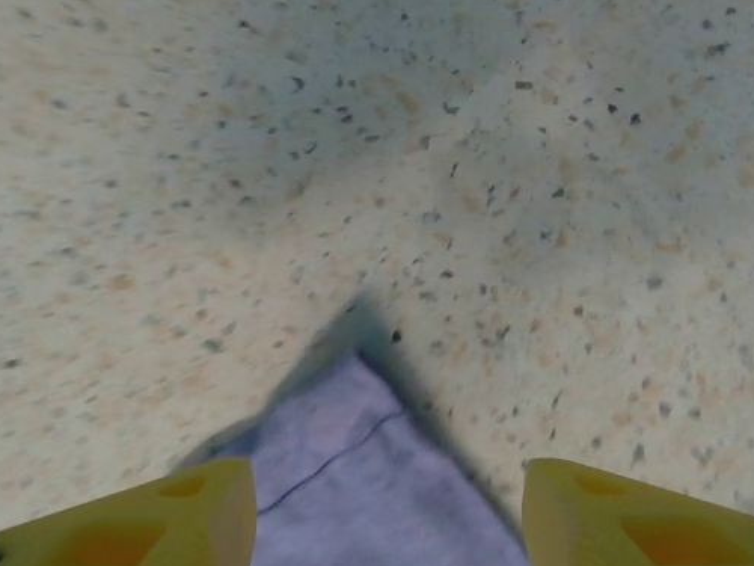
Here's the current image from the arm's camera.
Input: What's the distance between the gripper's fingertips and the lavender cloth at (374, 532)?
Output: About 52 millimetres.
